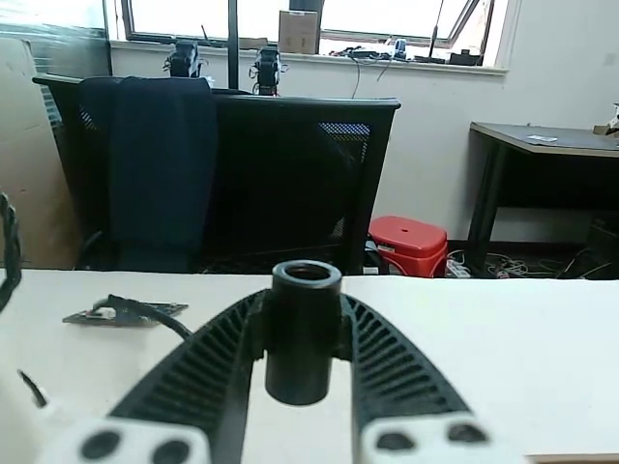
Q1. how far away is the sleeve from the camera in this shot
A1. The sleeve sits about 12.5 centimetres away.

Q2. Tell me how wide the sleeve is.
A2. roughly 2.1 centimetres

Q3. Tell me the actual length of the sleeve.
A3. 4.4 centimetres end to end.

